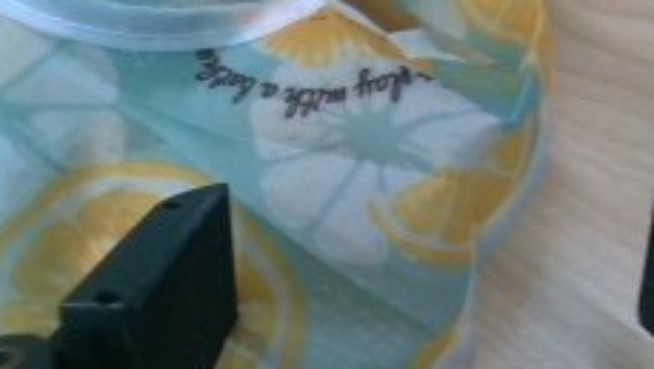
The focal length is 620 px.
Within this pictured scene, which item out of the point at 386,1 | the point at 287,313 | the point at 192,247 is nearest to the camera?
the point at 192,247

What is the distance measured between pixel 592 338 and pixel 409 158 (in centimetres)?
5.8

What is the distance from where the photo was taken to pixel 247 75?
0.401 feet

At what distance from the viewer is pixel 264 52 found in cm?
12.2

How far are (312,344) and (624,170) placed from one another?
9.1 centimetres

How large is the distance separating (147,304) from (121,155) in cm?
6.0

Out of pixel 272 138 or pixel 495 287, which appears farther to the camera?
pixel 495 287

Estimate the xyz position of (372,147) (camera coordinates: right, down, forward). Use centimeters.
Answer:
(0.9, -0.7, 12.3)

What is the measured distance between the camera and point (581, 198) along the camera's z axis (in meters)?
0.143

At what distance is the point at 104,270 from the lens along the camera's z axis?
73mm

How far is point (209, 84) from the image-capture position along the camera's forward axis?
126 millimetres

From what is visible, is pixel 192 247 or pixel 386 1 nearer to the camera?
pixel 192 247

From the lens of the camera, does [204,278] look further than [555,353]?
No

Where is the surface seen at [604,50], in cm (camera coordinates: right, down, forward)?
(7.4, -3.6, 16.0)

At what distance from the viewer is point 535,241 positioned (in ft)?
0.466

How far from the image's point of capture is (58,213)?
0.119m

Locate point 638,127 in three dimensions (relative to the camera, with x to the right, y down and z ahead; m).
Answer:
(0.077, -0.014, 0.147)

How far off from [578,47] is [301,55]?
0.282 ft

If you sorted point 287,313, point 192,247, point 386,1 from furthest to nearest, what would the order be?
1. point 386,1
2. point 287,313
3. point 192,247

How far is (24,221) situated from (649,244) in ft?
0.351

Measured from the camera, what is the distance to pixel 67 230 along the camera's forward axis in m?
0.118

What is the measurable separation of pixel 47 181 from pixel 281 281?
50 millimetres

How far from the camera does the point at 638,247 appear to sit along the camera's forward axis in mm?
134
